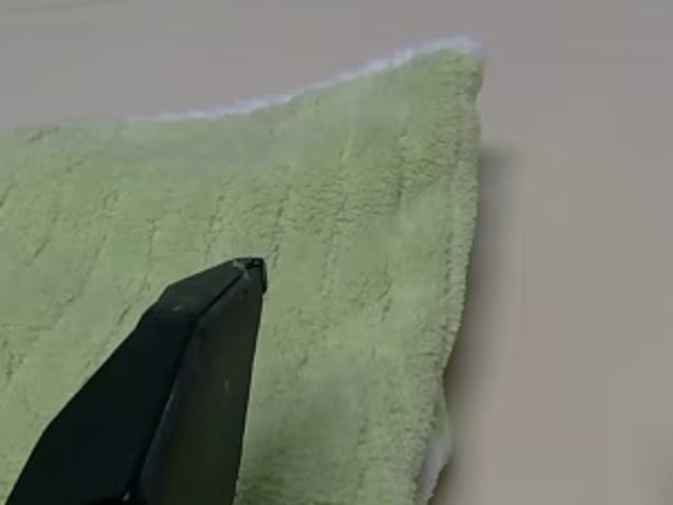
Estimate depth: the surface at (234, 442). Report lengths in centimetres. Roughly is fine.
approximately 12 cm
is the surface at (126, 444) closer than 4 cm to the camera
no
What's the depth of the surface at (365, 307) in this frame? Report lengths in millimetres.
approximately 191 mm
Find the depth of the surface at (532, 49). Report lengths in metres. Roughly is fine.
approximately 0.31 m
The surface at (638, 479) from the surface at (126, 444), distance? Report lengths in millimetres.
approximately 115 mm
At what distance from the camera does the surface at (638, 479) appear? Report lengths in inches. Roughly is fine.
approximately 7 in
